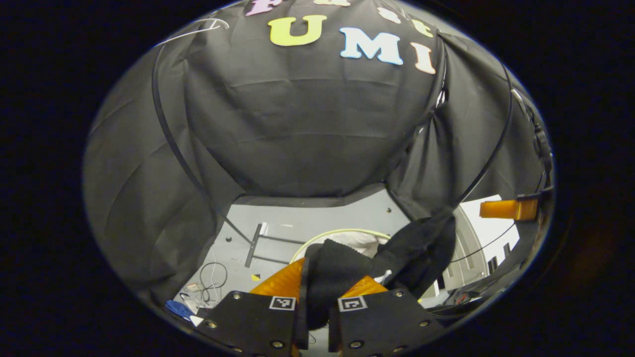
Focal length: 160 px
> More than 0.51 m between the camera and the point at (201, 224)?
Yes.
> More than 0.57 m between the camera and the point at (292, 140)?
Yes.
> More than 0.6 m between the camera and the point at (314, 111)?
Yes.
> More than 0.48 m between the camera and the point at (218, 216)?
Yes.
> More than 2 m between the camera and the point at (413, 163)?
No.
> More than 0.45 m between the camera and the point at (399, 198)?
Yes.
